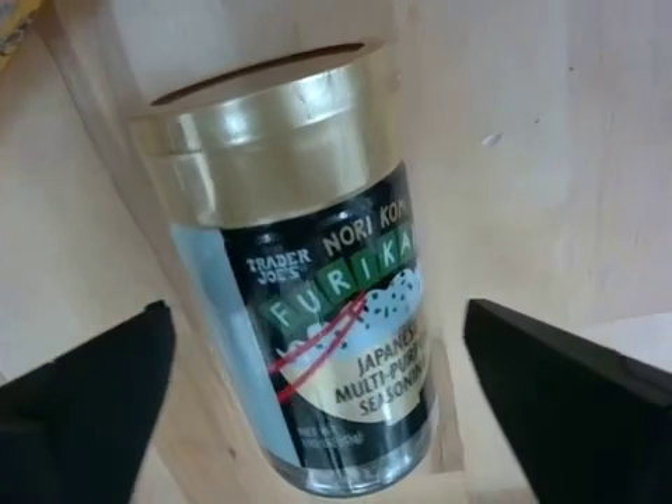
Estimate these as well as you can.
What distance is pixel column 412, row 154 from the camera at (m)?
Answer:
0.143
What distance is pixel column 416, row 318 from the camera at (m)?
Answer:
0.104
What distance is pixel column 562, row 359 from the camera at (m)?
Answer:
0.080
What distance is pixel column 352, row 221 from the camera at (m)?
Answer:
0.088
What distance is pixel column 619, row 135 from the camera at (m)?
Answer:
0.145
